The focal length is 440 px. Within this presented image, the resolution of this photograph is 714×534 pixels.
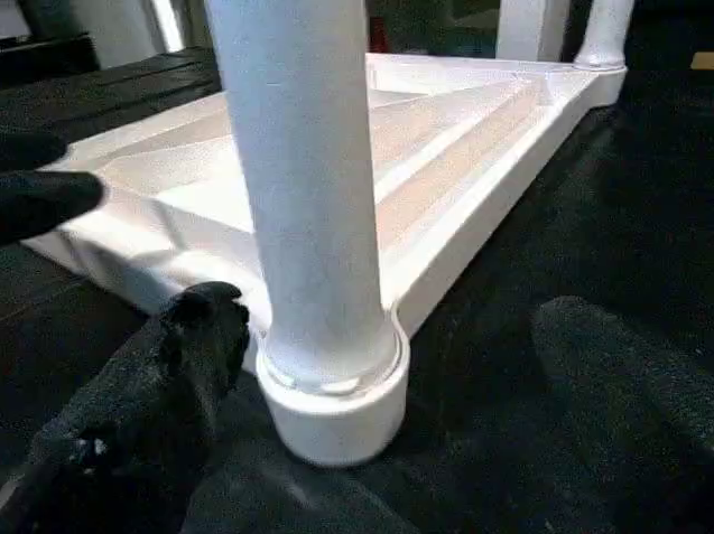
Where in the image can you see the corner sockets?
[334, 397]

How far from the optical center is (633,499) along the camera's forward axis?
6.4 cm

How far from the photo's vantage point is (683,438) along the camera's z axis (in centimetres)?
5.8

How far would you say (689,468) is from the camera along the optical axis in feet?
0.191

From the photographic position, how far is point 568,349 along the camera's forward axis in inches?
3.07

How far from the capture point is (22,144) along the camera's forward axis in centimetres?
19.9

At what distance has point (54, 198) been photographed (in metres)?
0.164

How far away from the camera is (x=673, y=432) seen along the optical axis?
0.060m

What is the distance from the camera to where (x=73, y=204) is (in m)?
0.169
